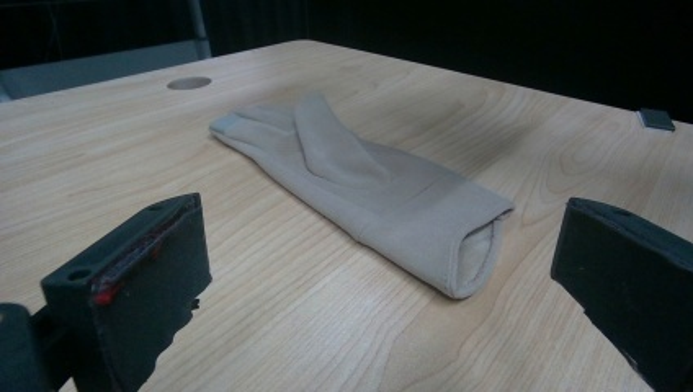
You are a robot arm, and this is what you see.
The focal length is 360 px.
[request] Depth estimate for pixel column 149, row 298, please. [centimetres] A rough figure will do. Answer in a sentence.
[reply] In camera coordinates, pixel column 149, row 298 has a depth of 7 cm.
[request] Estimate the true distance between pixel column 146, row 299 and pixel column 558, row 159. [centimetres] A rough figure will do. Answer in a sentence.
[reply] The estimated distance from pixel column 558, row 159 to pixel column 146, row 299 is 28 cm.
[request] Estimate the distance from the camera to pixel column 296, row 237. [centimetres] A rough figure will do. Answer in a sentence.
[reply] Pixel column 296, row 237 appears at a camera distance of 20 cm.
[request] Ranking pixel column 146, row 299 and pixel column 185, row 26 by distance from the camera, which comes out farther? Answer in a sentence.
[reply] Given pixel column 146, row 299 and pixel column 185, row 26, the farther one from the lens is pixel column 185, row 26.
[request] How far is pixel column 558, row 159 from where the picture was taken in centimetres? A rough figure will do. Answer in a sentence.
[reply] Along the camera's viewing axis, pixel column 558, row 159 is 26 cm out.
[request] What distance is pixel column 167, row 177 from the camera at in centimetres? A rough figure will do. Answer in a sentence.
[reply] The camera depth at pixel column 167, row 177 is 25 cm.
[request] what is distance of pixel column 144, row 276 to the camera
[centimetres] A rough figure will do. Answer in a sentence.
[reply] Pixel column 144, row 276 appears at a camera distance of 7 cm.
